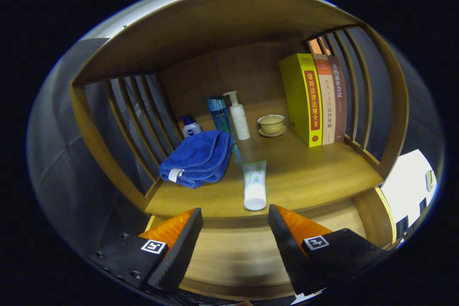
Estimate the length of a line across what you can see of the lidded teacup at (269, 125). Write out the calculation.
Physical span: about 7.5 cm
Endpoints: (259, 127), (284, 124)
Span in the image = sqrt((284 - 259)^2 + (127 - 124)^2) = 25 px
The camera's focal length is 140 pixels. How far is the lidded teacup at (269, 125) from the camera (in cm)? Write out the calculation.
Depth = focal length * physical span / span in the image = 140 * 7.5 / 25 = 42.0 cm
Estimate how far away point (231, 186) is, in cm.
27.9
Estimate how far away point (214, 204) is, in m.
0.242
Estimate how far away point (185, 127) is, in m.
0.468
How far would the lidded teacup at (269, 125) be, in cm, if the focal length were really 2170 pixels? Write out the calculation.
Depth = focal length * physical span / span in the image = 2170 * 7.5 / 25 = 651.0 cm
